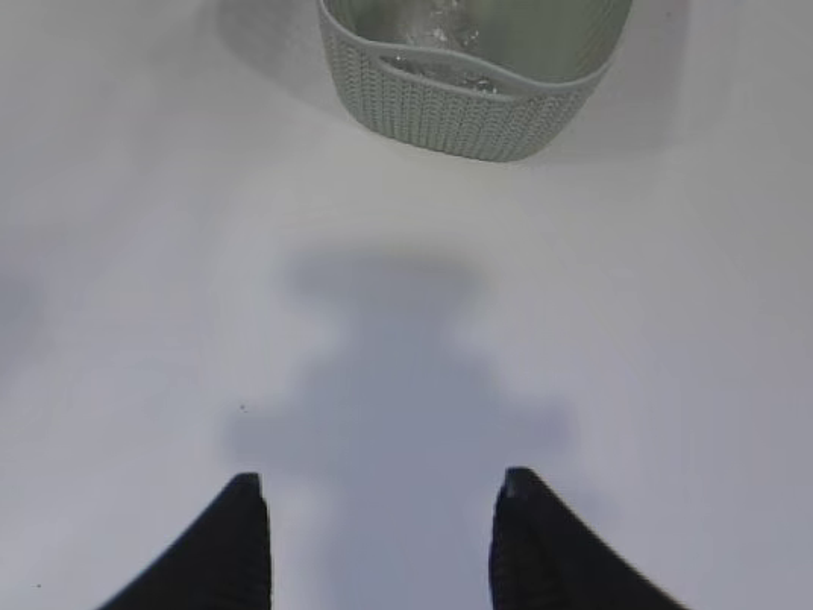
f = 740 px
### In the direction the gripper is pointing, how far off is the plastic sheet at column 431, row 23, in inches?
It's 13.8 in.

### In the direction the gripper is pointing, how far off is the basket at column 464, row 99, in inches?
It's 10.9 in.

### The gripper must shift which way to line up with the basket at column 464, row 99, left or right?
Right, I think.

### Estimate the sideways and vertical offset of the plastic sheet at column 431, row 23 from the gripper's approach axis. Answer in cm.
You'd move 3.6 cm to the right and 5.9 cm up.

